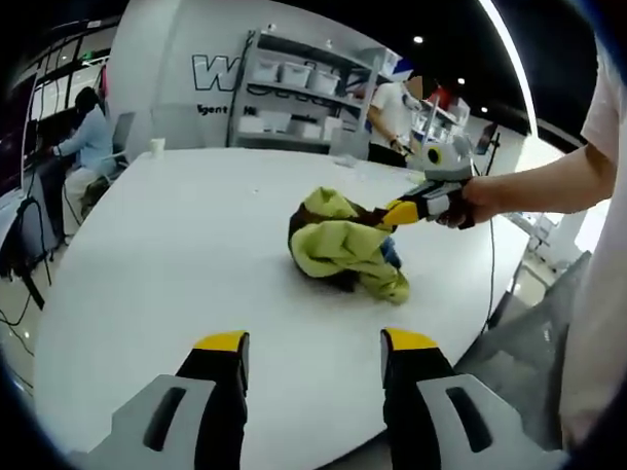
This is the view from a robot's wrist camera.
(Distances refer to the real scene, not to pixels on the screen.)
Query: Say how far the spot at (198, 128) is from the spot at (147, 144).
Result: Around 1.40 metres.
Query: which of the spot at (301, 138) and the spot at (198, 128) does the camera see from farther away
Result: The spot at (301, 138).
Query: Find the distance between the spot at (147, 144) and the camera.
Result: Around 1.83 metres.
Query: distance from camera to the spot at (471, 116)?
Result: Around 4.26 metres.
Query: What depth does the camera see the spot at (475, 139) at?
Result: Around 4.26 metres.
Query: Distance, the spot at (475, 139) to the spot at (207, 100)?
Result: Around 6.16 metres.
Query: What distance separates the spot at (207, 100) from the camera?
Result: Around 1.97 metres.
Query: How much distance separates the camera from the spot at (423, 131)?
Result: Around 3.08 metres.
